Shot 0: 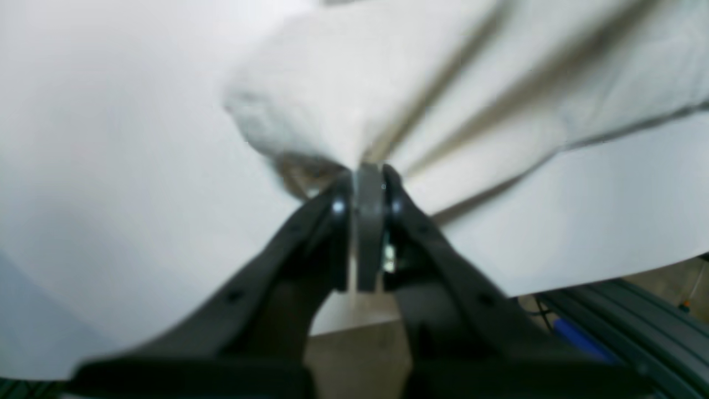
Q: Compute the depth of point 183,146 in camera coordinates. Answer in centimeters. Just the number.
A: 16.2
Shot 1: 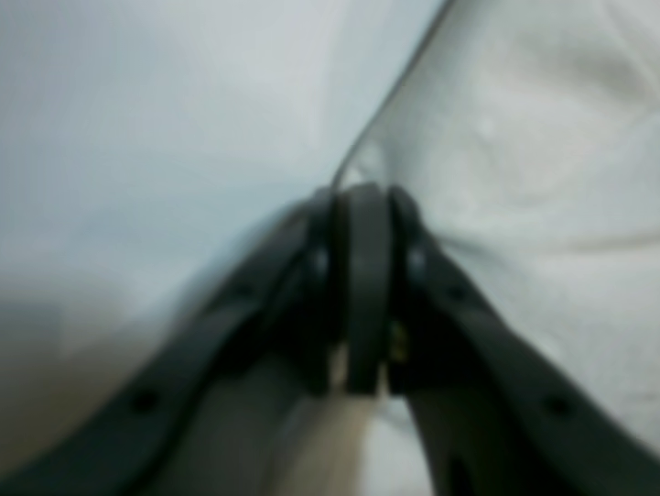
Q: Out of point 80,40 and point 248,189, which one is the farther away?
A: point 248,189
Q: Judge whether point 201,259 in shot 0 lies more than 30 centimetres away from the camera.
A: no
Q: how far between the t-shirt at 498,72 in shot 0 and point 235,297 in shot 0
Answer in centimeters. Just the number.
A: 15.2
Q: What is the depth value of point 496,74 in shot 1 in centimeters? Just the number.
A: 11.5
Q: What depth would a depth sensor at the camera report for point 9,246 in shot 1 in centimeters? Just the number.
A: 10.0
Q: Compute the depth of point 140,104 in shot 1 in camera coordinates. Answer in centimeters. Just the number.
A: 9.7
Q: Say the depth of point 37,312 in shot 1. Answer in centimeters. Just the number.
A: 10.7
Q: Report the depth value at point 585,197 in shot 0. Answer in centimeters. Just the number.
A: 18.5
